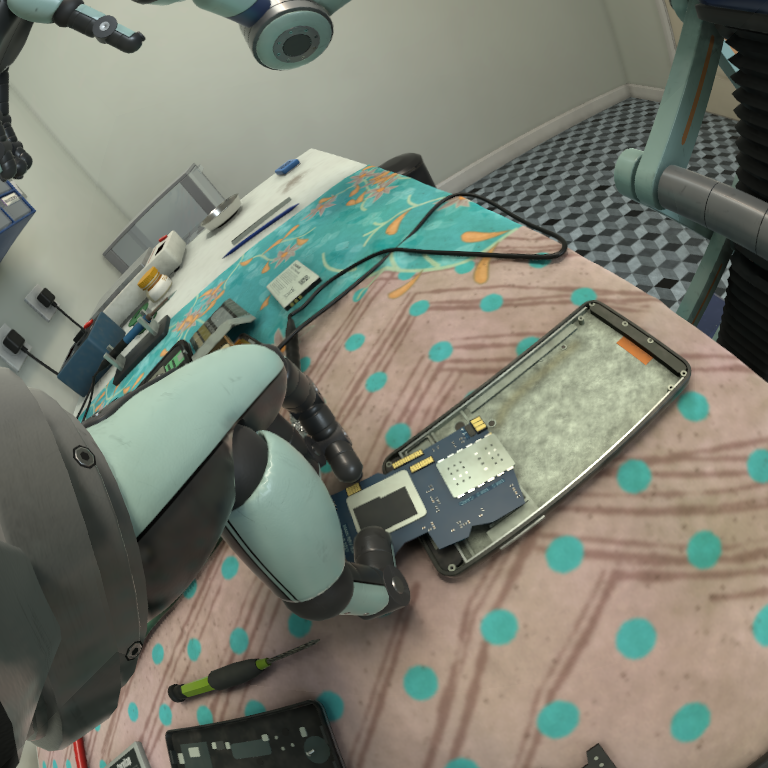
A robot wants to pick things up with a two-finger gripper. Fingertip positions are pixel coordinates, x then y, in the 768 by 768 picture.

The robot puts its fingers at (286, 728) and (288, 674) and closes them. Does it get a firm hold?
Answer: No

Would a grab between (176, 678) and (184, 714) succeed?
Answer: No

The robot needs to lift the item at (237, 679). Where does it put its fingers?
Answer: [[234, 646], [248, 704]]

